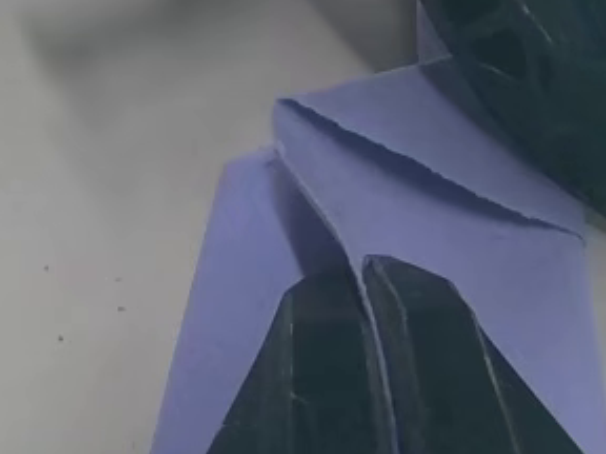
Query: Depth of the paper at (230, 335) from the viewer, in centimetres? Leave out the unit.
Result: 10.1
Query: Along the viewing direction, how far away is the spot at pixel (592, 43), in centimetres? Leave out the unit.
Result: 10.5
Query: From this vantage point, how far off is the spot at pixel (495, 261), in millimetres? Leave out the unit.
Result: 112
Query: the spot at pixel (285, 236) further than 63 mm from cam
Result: Yes
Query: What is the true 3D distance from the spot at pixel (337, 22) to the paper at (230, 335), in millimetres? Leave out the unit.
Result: 61
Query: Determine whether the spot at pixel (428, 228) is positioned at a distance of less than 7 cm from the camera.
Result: No
